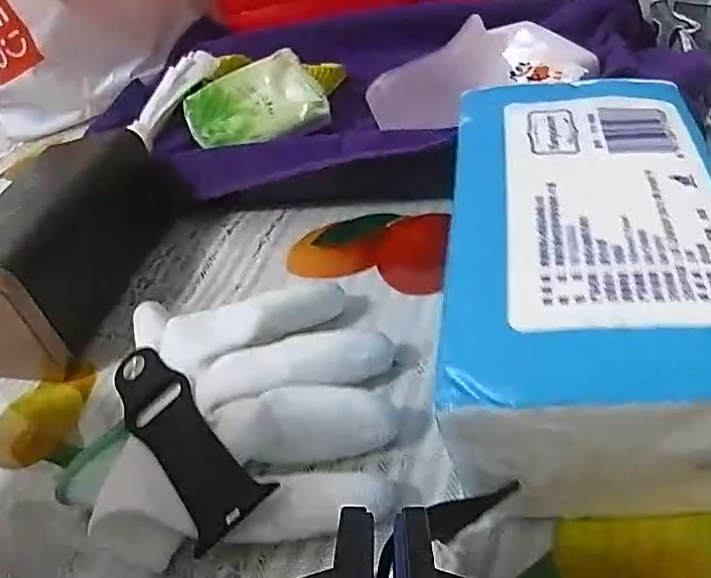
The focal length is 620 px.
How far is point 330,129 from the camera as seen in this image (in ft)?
1.201

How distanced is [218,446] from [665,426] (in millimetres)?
132

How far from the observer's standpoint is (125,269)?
30.1cm

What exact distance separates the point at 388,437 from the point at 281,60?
26.0cm

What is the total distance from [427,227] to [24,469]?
0.204 meters

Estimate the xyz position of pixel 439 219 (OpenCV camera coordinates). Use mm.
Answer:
(38, -32, 279)

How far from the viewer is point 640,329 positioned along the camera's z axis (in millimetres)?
131

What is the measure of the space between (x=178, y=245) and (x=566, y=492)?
239 mm

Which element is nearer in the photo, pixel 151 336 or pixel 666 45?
pixel 151 336

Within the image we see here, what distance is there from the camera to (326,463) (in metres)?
0.193

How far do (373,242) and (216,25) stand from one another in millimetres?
343

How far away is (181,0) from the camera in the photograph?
0.502 metres

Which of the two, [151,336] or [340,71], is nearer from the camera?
[151,336]

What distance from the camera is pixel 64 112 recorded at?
1.705ft

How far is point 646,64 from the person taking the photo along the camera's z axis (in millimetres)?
284

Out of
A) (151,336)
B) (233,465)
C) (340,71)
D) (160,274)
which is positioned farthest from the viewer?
(340,71)

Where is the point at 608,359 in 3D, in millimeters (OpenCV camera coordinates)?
(55, 15, 128)

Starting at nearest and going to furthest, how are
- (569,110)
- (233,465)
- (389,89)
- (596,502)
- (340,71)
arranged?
(596,502) → (233,465) → (569,110) → (389,89) → (340,71)

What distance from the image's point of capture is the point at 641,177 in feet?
0.560

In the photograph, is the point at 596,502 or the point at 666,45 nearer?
the point at 596,502

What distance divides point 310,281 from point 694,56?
0.691 ft

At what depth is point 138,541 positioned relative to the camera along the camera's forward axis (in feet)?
0.547

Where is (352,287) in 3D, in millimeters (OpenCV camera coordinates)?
(-1, -1, 258)
